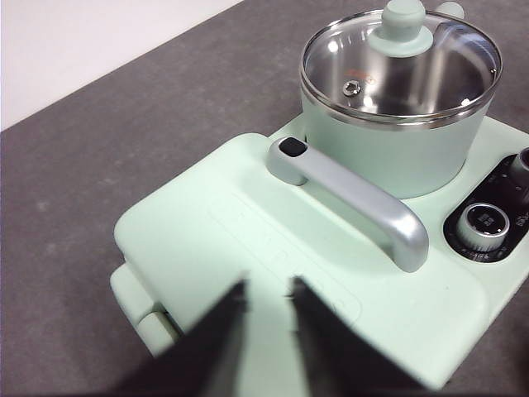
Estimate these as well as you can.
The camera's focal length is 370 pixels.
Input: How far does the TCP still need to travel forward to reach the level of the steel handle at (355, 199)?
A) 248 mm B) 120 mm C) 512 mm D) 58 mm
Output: B)
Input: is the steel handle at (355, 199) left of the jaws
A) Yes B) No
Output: B)
